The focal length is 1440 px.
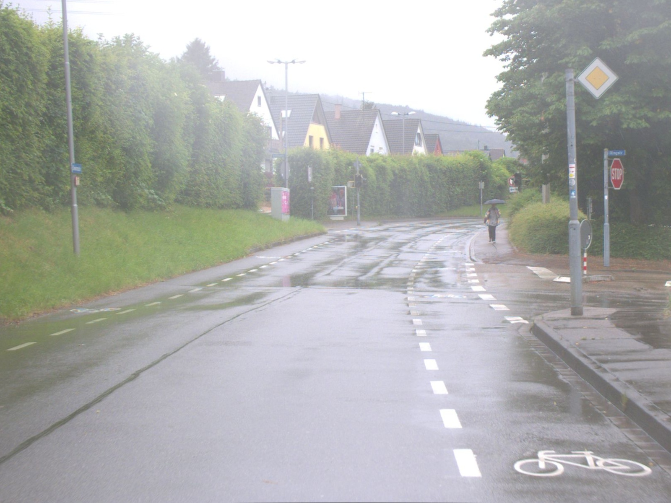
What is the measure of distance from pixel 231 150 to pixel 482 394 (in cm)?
4715

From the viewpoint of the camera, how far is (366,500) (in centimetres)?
767

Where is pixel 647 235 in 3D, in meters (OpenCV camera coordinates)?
(9.49, -0.48, 43.58)

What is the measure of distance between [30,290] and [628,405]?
14.5m

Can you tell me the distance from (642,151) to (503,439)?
34.8 metres

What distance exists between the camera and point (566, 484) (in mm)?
8136

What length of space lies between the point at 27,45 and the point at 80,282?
6.90 metres

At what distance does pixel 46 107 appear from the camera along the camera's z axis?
32.1 m

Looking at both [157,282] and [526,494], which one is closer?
[526,494]

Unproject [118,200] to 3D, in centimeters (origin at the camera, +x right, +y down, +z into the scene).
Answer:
(-631, -147, 4191)

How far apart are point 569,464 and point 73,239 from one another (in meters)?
23.6

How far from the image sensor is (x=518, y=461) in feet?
29.1

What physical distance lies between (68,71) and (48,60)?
2.40 metres

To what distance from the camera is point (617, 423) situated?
10520mm

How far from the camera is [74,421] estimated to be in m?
10.4

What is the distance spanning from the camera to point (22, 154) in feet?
101

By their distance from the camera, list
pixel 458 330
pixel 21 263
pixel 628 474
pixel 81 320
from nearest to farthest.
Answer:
1. pixel 628 474
2. pixel 458 330
3. pixel 21 263
4. pixel 81 320

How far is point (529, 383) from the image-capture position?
12.8 metres

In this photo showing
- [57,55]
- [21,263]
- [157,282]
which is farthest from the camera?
[57,55]

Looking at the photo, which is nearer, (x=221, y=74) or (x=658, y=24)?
(x=658, y=24)

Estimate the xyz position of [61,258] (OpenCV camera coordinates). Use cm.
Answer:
(-539, 13, 2825)

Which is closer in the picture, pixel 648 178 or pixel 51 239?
pixel 51 239

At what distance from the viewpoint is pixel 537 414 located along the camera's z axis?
1093cm
